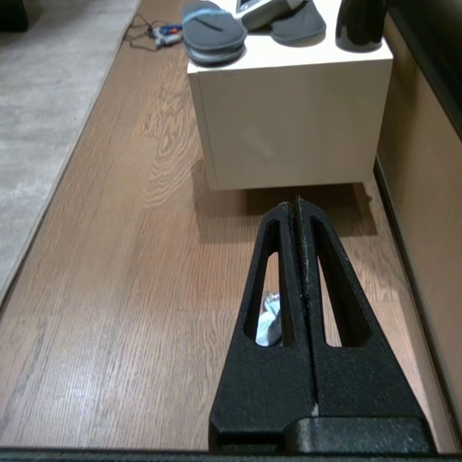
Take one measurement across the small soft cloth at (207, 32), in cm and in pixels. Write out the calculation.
True size ~ 12.4 cm
Opposite edges: (183, 33), (246, 31)
Apparent size = sqrt((246 - 183)**2 + (33 - 31)**2) = 63 px
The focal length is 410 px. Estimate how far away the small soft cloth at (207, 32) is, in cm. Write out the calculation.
Distance from the camera = focal length * true size / apparent size = 410 * 12.4 / 63 = 80.7 cm
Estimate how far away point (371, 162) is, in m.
0.936
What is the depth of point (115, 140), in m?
1.329
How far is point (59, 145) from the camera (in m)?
1.323
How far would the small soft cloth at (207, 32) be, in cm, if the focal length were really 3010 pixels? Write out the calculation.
Distance from the camera = focal length * true size / apparent size = 3010 * 12.4 / 63 = 592.4 cm
